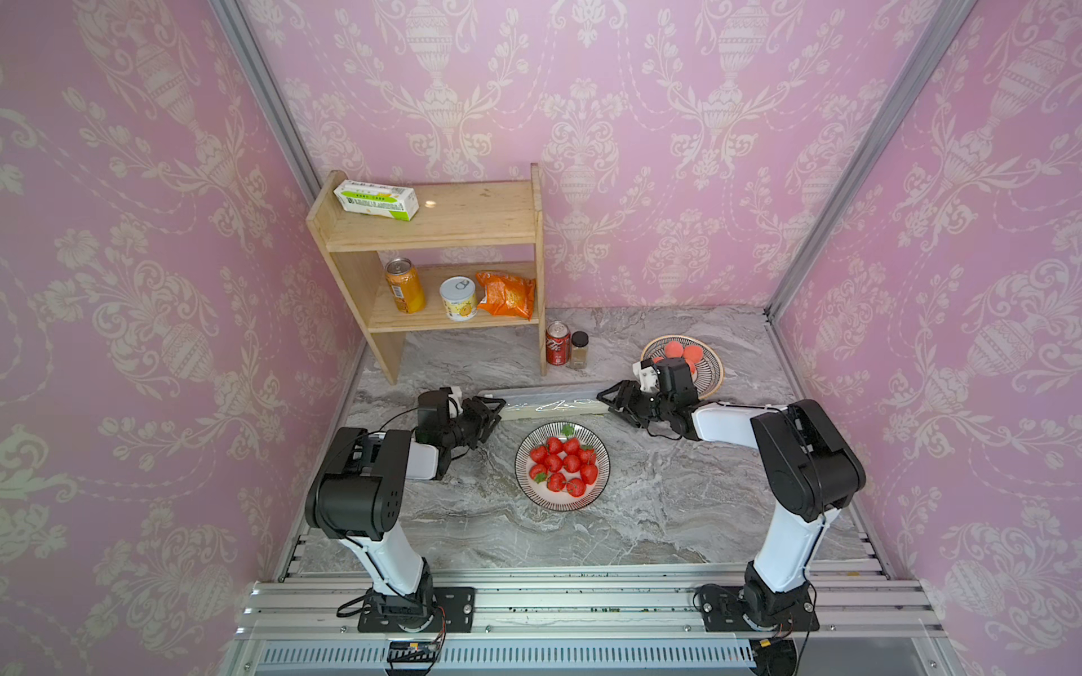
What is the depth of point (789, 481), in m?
0.51
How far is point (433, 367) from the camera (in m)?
1.11
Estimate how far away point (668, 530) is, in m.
0.84
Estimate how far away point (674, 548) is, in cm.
82.1
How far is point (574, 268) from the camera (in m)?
1.14
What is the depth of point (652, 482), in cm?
90.5
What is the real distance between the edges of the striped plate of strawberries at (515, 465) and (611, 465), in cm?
20.6
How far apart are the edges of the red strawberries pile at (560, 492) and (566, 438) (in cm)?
11.4
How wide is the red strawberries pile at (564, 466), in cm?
13.9
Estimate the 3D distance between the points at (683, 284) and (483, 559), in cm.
86.8
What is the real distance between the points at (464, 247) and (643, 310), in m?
0.54
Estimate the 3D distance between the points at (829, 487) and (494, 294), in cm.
66.1
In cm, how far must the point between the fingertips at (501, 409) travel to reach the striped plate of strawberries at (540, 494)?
21.0
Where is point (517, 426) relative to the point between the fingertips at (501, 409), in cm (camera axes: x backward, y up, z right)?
-3.0, -4.6, 3.4
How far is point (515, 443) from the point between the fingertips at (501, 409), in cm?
8.6
